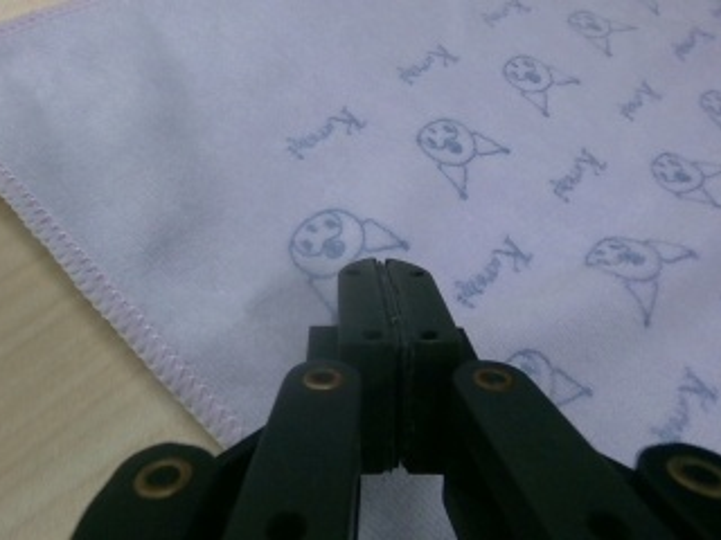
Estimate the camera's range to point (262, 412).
about 89 mm
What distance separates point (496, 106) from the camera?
about 175 mm
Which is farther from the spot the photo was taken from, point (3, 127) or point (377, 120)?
point (377, 120)
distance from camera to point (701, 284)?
about 150 mm
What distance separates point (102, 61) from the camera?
about 129 mm
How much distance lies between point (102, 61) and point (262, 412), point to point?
about 106 mm
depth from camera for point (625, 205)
about 166 mm
